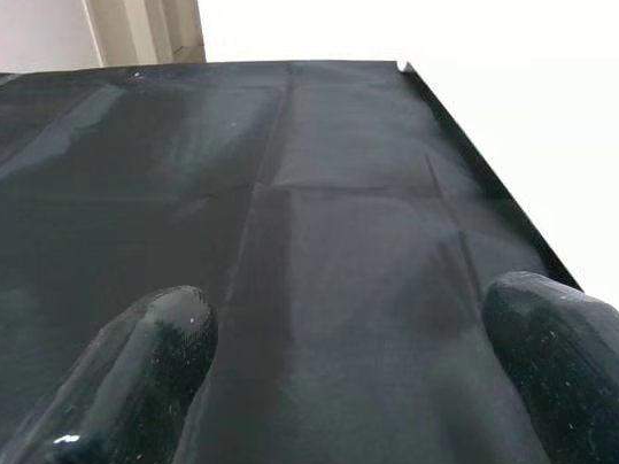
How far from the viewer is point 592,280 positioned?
228 millimetres

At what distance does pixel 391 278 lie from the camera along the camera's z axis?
253mm

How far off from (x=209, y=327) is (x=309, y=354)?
12.3 centimetres

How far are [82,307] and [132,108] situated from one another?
29.3 cm

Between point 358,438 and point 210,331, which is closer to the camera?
point 210,331

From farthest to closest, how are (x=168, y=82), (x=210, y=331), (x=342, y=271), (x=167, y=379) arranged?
1. (x=168, y=82)
2. (x=342, y=271)
3. (x=210, y=331)
4. (x=167, y=379)

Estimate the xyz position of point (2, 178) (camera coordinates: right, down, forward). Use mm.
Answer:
(-230, -40, 352)

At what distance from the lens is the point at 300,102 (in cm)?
48.6

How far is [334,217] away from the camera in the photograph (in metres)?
0.305

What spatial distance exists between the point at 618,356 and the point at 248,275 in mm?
208

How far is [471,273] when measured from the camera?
0.255m

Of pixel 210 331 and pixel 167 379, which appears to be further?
pixel 210 331

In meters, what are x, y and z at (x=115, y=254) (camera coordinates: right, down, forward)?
(-0.113, 0.013, 0.272)

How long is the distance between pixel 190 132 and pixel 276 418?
1.000ft

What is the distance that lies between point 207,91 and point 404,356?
0.401 meters

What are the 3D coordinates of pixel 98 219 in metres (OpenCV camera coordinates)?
(-0.136, -0.008, 0.303)

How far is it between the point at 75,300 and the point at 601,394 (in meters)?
0.239

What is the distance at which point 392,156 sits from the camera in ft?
1.257

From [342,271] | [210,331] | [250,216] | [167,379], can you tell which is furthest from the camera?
[250,216]

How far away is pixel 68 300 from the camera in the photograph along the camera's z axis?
0.788ft

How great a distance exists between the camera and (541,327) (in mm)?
78

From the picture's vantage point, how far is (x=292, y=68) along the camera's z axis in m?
0.585

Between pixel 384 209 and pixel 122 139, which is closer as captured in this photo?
pixel 384 209
